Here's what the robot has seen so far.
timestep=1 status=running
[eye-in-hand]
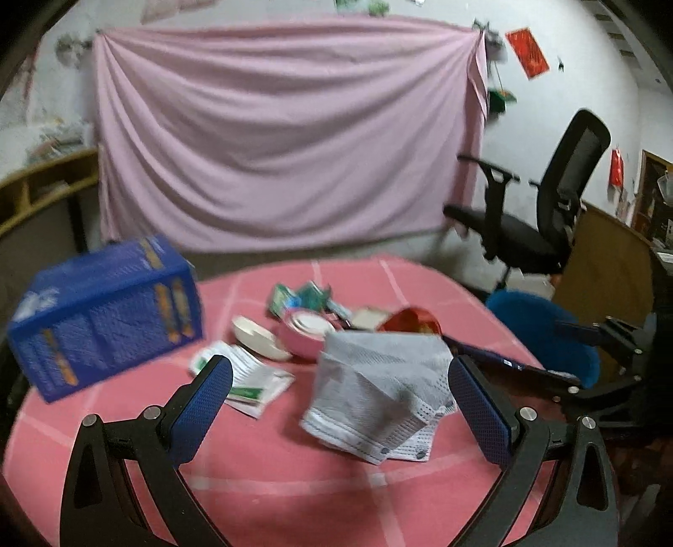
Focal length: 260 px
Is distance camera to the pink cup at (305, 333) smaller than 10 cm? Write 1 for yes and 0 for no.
0
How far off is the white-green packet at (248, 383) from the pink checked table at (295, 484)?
About 8.0 cm.
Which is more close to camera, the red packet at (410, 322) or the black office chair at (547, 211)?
The red packet is nearer the lens.
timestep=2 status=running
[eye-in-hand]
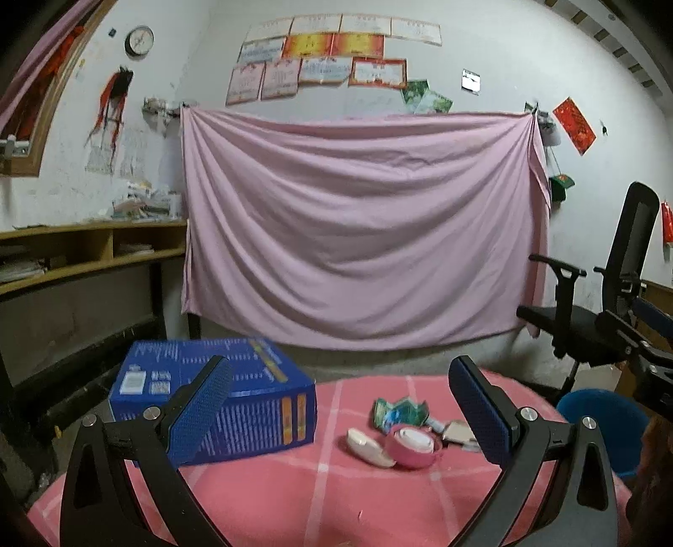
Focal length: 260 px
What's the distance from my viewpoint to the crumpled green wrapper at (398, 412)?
Roughly 28.0 cm from the viewpoint.
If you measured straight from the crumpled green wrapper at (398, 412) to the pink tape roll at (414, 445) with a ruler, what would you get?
8.6 cm or so.
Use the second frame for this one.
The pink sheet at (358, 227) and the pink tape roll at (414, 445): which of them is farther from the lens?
The pink sheet is further away.
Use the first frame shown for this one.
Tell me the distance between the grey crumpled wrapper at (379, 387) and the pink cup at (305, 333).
Around 9.2 cm.
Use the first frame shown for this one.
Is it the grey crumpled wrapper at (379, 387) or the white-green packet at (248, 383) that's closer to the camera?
It looks like the grey crumpled wrapper is nearer.
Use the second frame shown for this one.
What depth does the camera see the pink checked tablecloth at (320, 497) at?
15.2 cm, roughly.
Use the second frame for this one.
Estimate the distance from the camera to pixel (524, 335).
It's 108.1 cm away.
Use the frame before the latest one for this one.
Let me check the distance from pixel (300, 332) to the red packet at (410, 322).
Estimated: 9.1 cm.
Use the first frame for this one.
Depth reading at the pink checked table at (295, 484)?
Estimated at 11.7 cm.
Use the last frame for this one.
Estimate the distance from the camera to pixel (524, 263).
Depth: 101.4 cm.
